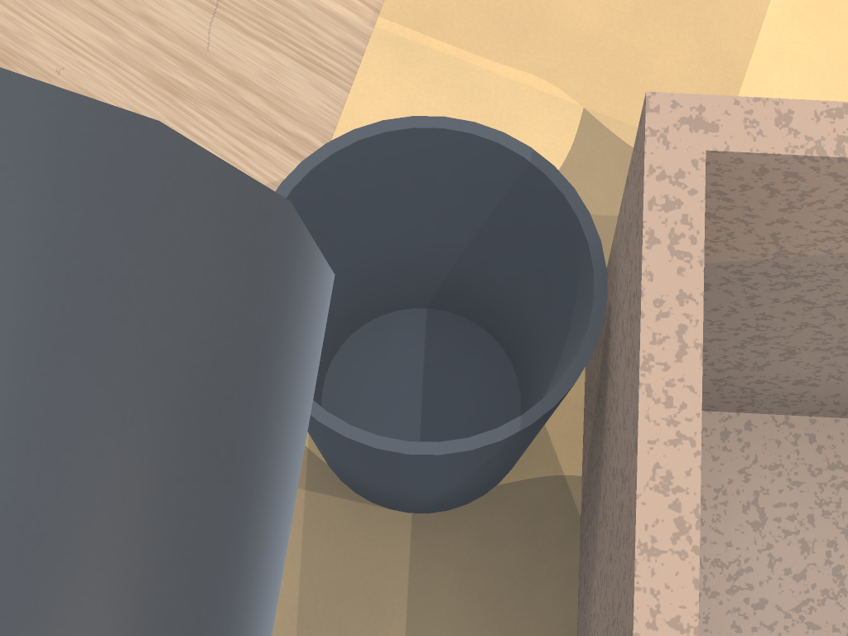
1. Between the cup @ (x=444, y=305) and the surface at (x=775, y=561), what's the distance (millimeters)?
108 millimeters.
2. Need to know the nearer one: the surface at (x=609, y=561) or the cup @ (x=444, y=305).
The surface at (x=609, y=561).
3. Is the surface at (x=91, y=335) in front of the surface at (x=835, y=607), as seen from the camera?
Yes.
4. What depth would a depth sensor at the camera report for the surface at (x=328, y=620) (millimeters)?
668 millimeters.
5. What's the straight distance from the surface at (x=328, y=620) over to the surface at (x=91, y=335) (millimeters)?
396 millimeters.
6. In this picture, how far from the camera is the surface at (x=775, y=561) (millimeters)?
672 millimeters.
